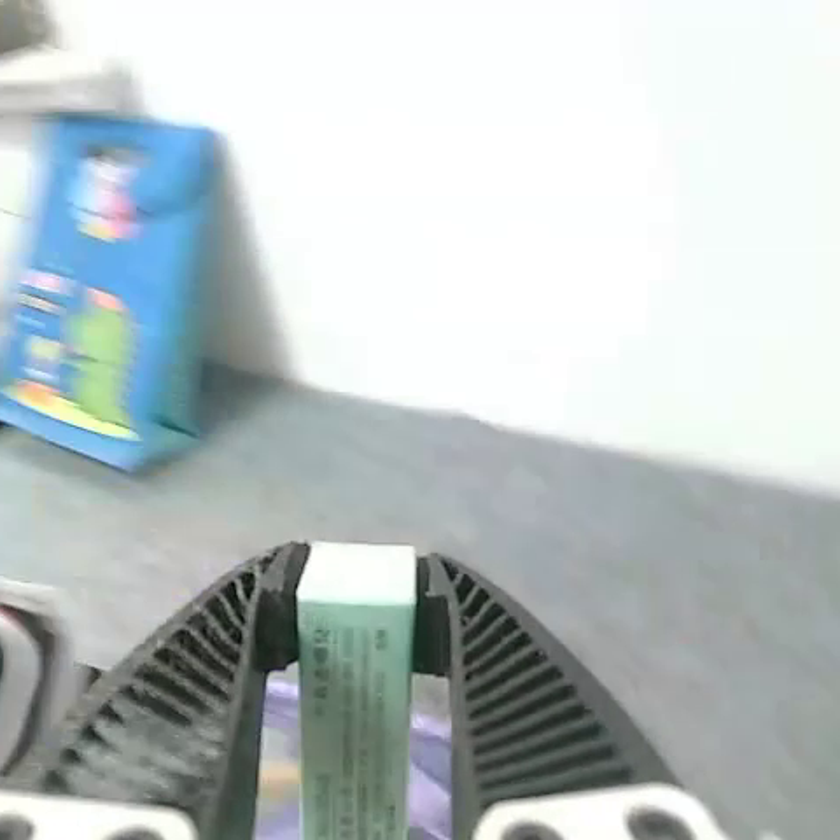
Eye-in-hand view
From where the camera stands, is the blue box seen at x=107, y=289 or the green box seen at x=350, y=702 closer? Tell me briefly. It looks like the green box is nearer.
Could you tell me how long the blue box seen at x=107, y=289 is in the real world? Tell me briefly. close to 27.6 cm
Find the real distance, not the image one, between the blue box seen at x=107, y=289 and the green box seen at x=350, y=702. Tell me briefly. Around 60.8 cm.
